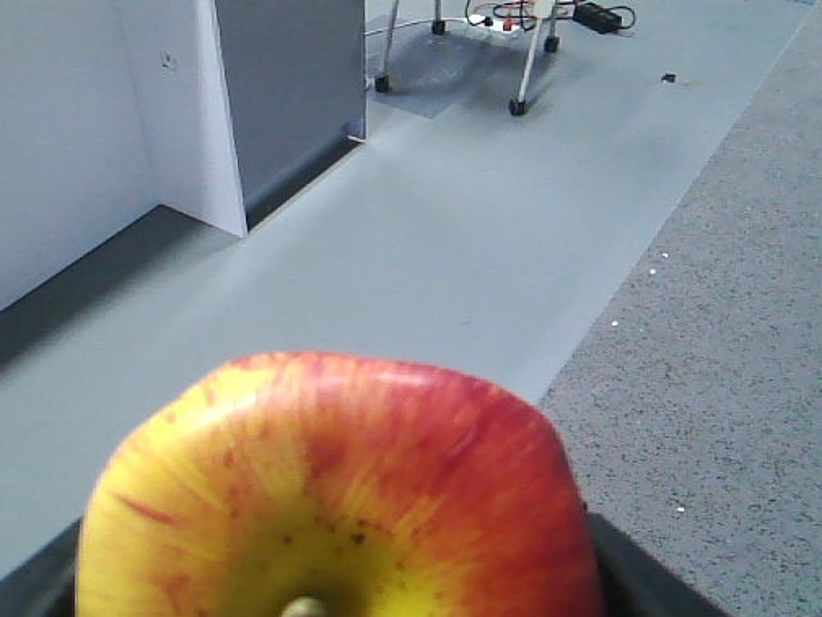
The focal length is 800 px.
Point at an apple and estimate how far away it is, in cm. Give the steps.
Location: (341, 581)
Edge pixels: (78, 566), (594, 566)
Size in pixels = 594 - 78 = 516 px
Real size ~ 6.0 cm
Depth = focal length * real size / size in pixels = 800 * 6.0 / 516 = 9.3 cm
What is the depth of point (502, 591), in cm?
9.0
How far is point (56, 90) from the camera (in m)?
1.90
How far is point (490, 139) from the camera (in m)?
2.56
